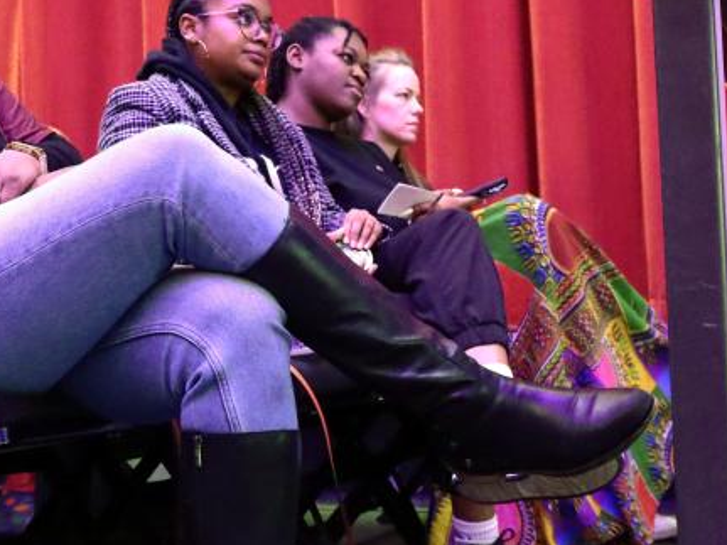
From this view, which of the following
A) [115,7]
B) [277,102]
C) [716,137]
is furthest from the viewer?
[115,7]

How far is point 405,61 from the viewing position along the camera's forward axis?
265 cm

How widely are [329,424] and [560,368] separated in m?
0.46

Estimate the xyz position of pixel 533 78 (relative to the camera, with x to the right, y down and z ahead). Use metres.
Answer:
(0.37, -0.43, 2.77)

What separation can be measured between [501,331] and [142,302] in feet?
2.74

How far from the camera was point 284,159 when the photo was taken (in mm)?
2205

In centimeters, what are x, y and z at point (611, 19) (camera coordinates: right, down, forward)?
(53, -54, 270)

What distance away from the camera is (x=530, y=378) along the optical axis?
7.19ft

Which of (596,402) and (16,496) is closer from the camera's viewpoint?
(596,402)

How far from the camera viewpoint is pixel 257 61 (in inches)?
86.9

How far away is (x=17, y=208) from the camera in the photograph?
3.86 ft

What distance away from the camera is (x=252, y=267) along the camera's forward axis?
1.22 meters

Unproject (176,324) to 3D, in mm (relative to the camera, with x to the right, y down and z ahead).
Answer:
(-181, 50, 1198)

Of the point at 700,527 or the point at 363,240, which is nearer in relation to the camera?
the point at 700,527

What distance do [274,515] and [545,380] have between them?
109cm

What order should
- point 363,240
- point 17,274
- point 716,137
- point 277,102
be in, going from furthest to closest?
point 277,102 > point 363,240 > point 17,274 > point 716,137

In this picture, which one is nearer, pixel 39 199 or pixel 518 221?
pixel 39 199

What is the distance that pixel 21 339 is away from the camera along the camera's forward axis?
119 cm

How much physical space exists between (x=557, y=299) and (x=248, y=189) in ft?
3.66

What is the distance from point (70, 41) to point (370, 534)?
1457 mm

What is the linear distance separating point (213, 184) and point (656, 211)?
159 cm

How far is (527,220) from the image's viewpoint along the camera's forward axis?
2233mm

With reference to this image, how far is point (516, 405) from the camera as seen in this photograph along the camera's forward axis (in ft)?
4.18
